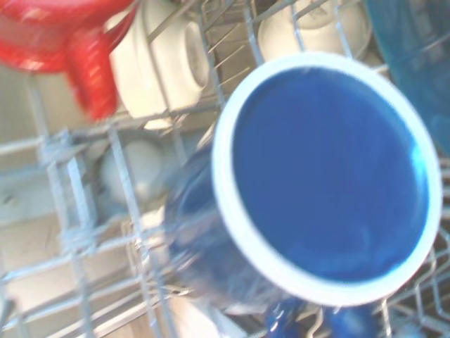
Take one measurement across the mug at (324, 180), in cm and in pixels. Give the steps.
Physical size ≈ 11.5 cm
Endpoints: (239, 313), (388, 82)
Size in pixels = √((388 - 239)² + (313 - 82)²) = 275 px
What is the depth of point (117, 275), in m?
0.566
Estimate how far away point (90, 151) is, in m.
0.221
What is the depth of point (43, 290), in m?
0.505
